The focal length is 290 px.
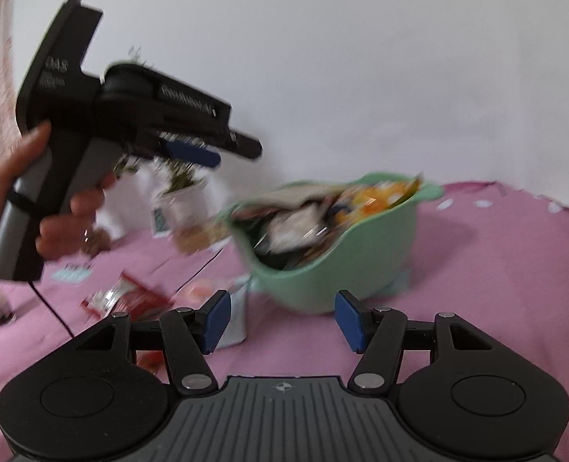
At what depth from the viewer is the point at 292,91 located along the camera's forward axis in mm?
490

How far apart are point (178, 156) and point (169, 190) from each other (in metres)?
0.26

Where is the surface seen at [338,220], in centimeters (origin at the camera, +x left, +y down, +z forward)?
(-4.4, -0.9, 23.7)

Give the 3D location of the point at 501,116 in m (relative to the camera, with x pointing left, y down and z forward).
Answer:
(-0.391, -0.204, 0.394)

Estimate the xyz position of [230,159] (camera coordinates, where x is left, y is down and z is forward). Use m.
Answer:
(0.108, -0.143, 0.576)

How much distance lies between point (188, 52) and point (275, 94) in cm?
21.3

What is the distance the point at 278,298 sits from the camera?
0.22 m

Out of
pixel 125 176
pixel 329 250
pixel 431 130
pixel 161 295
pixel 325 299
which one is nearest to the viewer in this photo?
pixel 329 250

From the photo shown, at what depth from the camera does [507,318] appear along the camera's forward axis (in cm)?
18.0

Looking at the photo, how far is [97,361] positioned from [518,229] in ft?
1.35

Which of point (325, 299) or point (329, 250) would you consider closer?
point (329, 250)

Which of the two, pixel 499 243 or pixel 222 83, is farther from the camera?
pixel 222 83

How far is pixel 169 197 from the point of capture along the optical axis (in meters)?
0.46

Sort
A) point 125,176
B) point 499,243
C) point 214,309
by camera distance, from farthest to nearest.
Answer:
point 125,176 > point 499,243 > point 214,309

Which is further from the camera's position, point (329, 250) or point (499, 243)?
point (499, 243)

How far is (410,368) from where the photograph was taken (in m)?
0.17

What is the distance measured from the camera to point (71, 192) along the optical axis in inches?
5.96

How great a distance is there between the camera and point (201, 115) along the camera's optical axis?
0.16 metres

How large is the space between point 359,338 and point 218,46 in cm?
57.4

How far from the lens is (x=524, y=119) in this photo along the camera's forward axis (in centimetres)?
37.1

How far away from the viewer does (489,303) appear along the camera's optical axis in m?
0.20

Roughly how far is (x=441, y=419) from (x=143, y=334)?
0.09 m

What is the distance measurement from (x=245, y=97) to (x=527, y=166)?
0.56 m
